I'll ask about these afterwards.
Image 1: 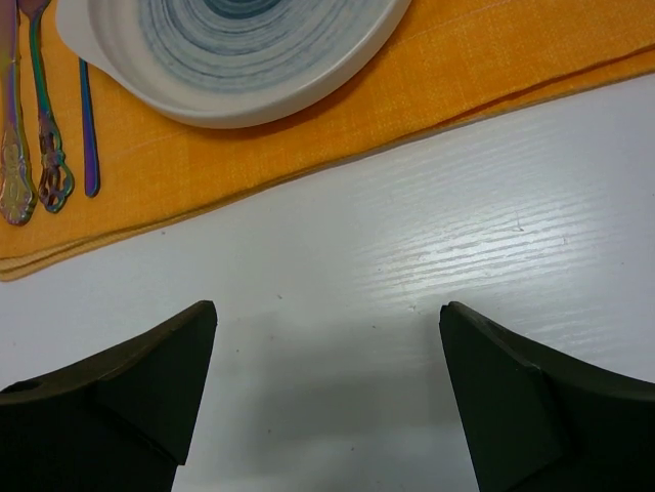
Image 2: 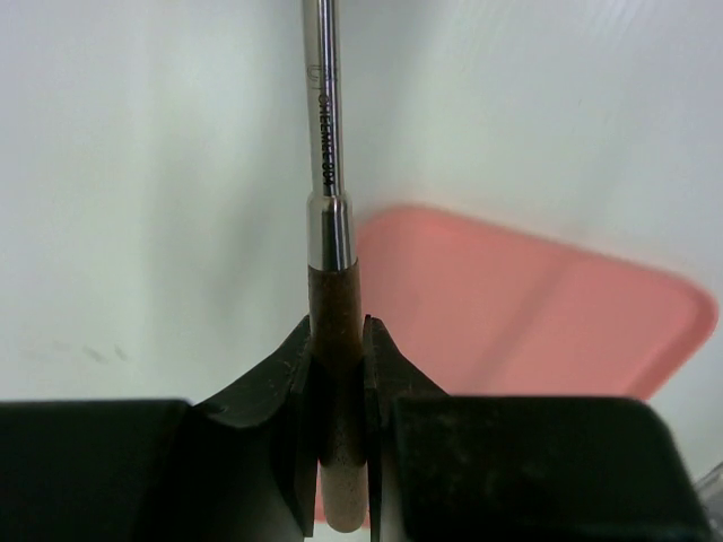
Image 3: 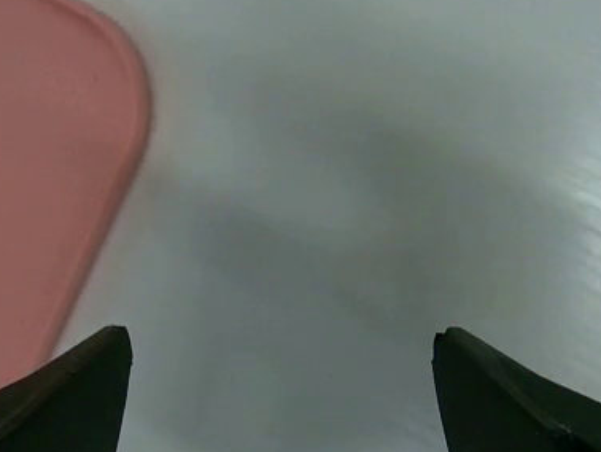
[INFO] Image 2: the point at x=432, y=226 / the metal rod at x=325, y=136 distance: 0.149 m
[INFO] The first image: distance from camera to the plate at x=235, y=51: 0.204 m
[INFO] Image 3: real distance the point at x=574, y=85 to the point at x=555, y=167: 0.022 m
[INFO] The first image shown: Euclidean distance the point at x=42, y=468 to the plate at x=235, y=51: 0.197 m
